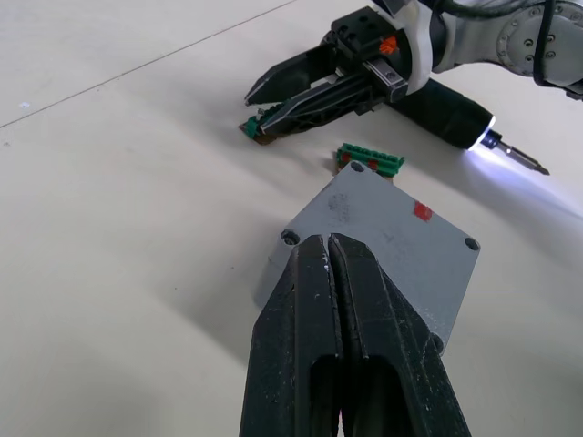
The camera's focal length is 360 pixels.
- Between the lid at (383, 223) and point (446, 305), what's the distance (mm)? Format: JSON
- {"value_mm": 44}
- In this picture, how far from the camera is the lid at (383, 223) (mm)? Format: JSON
- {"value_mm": 163}
- What's farther from the viewpoint: point (446, 305) or point (179, 167)? Format: JSON
- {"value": "point (179, 167)"}
- How far back from the lens is point (484, 137) (mm)? Format: JSON
- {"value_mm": 329}
- How far into the scene is point (447, 248), counting from the camera (mm)? Format: JSON
- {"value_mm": 163}
- How far away does point (504, 30) sit from the point where this was shot (mm)? Format: JSON
- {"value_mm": 248}
- Length of the straight line joining point (447, 248) and point (372, 306) (mm)? Format: JSON
- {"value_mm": 114}
